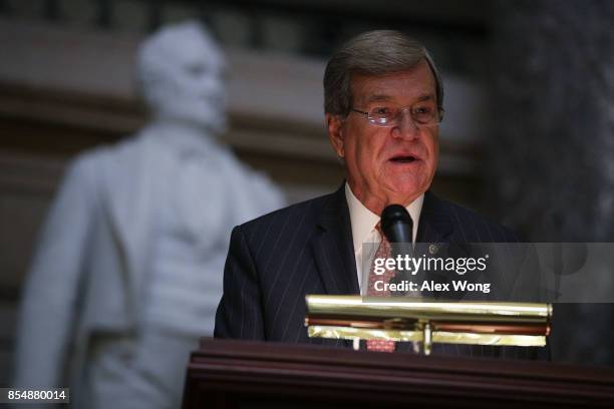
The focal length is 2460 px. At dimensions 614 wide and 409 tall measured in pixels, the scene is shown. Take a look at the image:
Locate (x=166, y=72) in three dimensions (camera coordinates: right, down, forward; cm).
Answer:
(-59, -55, 1023)

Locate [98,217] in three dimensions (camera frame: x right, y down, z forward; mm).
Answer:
(-821, 49, 9711)

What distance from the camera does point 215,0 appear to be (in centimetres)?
1282

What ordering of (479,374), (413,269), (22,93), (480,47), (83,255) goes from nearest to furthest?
(479,374)
(413,269)
(83,255)
(22,93)
(480,47)

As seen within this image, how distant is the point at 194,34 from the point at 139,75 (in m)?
0.29

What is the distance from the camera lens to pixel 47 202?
1151 cm

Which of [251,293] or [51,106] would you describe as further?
[51,106]

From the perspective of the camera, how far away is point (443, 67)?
1321 centimetres

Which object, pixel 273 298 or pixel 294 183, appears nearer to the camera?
pixel 273 298

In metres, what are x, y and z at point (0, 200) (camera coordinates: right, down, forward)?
(-1.42, -0.02, 11.41)

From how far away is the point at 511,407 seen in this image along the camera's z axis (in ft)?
11.6

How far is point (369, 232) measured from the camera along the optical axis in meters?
4.50

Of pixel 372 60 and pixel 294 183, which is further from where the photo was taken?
pixel 294 183

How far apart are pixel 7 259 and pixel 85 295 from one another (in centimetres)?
184

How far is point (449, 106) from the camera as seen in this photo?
12477mm

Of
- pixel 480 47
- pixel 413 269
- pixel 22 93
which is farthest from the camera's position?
pixel 480 47

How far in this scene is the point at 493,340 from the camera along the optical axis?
395 cm

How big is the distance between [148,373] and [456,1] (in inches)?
190

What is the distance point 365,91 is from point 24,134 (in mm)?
7189

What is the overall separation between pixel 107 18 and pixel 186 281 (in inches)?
117

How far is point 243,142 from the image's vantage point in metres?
12.1

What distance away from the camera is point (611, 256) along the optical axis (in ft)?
32.9

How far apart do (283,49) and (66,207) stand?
3.20m
